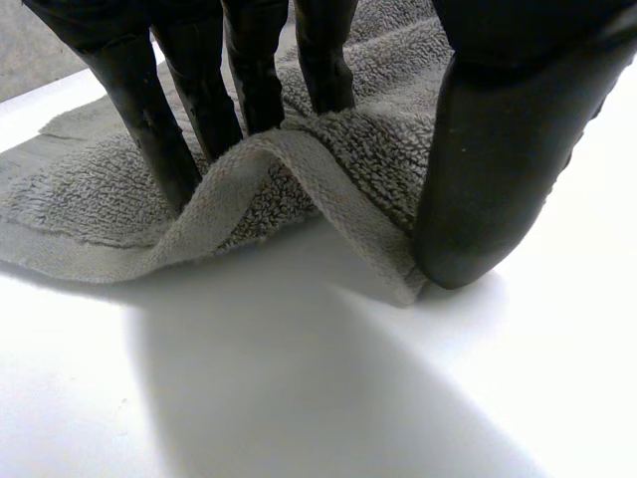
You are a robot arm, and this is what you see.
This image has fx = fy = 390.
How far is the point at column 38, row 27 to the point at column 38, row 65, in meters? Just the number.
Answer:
0.051
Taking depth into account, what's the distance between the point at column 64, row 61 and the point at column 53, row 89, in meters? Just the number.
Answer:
0.078
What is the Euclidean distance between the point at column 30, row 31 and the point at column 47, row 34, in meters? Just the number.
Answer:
0.020
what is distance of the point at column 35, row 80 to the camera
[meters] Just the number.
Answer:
0.578
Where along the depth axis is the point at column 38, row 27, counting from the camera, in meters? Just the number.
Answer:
0.556
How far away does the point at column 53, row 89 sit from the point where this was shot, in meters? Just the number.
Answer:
0.541
